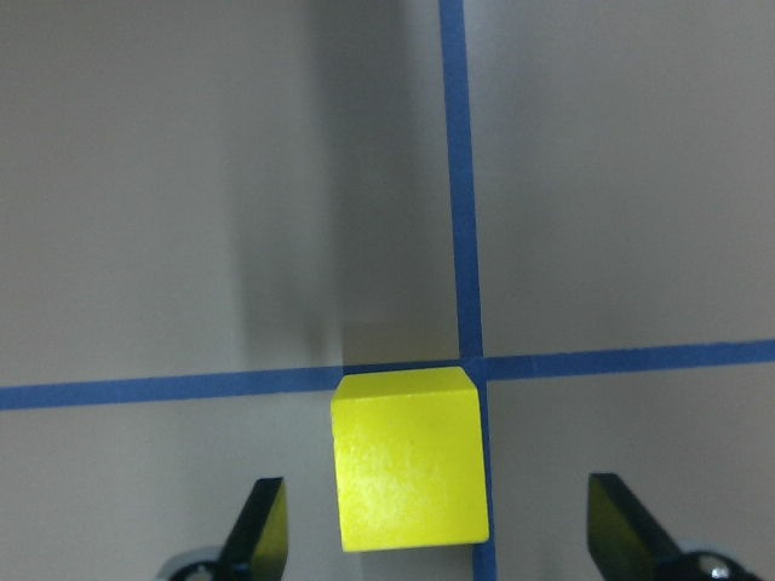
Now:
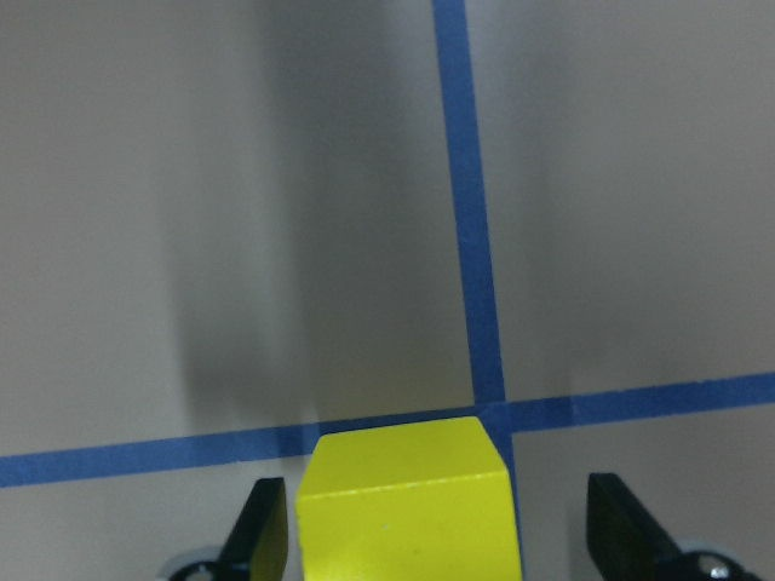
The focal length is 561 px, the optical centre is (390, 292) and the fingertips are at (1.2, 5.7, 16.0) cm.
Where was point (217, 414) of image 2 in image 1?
[267, 355]
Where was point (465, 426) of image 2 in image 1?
[452, 371]
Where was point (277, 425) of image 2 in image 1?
[312, 366]
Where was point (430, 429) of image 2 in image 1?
[426, 373]
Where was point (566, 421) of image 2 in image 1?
[527, 374]
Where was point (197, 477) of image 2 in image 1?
[250, 403]
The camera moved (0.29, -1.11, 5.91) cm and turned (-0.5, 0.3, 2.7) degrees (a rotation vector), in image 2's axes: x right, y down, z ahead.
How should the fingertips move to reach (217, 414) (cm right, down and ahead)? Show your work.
Same point in image 1: (267, 355)
Lens distortion: small
Corrected for the turn = (267, 355) rotated by (0.5, -0.3, -2.7) degrees = (267, 356)
Parallax in y = 356 - 414 = -58 px
Pixels from centre = 356 - 292 = 64 px
Depth = (focal length × move down - pixels from centre × move ahead) / parallax = (561 × (-1.11) - 64 × 5.91) / (-58) = (-622.71 - 378.24) / (-58) = -1000.95 / (-58) = 17.3 cm
Right of the camera = (x - centre x) × depth / focal length = (217 - 390) × 17.3 / 561 = -5.3 cm
Down from the camera = (y - centre y) × depth / focal length = (414 - 292) × 17.3 / 561 = 3.8 cm
Offset = (right, down, depth) - fingertips = (-5.3, 3.8, 17.3) - (1.2, 5.7, 16.0) = (-6.5, -1.9, 1.3) cm
Would the fingertips close on that exact spot? no
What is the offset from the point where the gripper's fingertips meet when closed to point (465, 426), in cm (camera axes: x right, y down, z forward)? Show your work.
Same point in image 1: (452, 371)
Lens distortion: small
Corrected for the turn = (452, 371) rotated by (0.5, -0.3, -2.7) degrees = (452, 363)
Parallax in y = 363 - 426 = -63 px
Pixels from centre = 363 - 292 = 71 px
Depth = (focal length × move down - pixels from centre × move ahead) / parallax = (561 × (-1.11) - 71 × 5.91) / (-63) = (-622.71 - 419.61) / (-63) = -1042.32 / (-63) = 16.5 cm
Right of the camera = (x - centre x) × depth / focal length = (465 - 390) × 16.5 / 561 = 2.2 cm
Down from the camera = (y - centre y) × depth / focal length = (426 - 292) × 16.5 / 561 = 3.9 cm
Offset = (right, down, depth) - fingertips = (2.2, 3.9, 16.5) - (1.2, 5.7, 16.0) = (1.0, -1.8, 0.5) cm
Would the fingertips close on that exact spot? maybe
